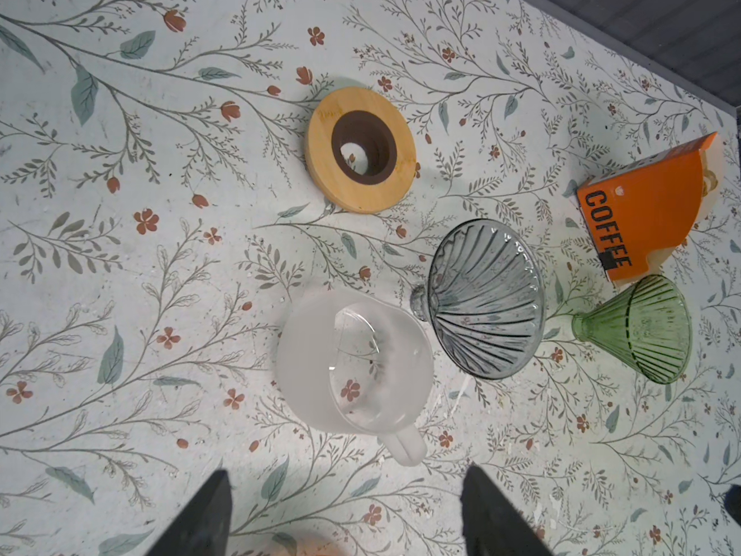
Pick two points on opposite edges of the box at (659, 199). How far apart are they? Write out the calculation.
True size ≈ 9.0 cm
Endpoints: (643, 160), (678, 246)
Size in pixels = sqrt((678 - 643)^2 + (246 - 160)^2) = 93 px
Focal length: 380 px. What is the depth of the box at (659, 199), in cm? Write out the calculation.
Depth = focal length * true size / size in pixels = 380 * 9.0 / 93 = 36.8 cm
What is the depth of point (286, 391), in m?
0.271
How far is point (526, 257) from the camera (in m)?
0.296
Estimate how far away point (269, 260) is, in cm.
30.0
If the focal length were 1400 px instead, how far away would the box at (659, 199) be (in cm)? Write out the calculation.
Depth = focal length * true size / size in pixels = 1400 * 9.0 / 93 = 135.5 cm
